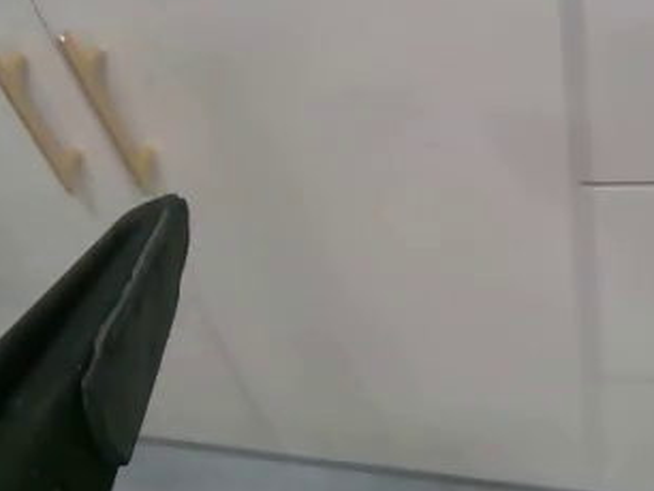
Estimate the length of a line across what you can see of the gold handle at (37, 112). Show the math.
True span ≈ 11.9 cm
Edges: (1, 56), (78, 177)
Span in the image = √((78 - 1)² + (177 - 56)²) = 143 px
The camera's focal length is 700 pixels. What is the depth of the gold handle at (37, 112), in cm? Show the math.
Depth = focal length × true span / span in the image = 700 × 11.9 / 143 = 58.3 cm
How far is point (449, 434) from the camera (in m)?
0.744
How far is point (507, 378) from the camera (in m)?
0.666
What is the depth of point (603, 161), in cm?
49.3
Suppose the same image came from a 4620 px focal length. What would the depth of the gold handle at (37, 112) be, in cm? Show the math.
Depth = focal length × true span / span in the image = 4620 × 11.9 / 143 = 384.5 cm
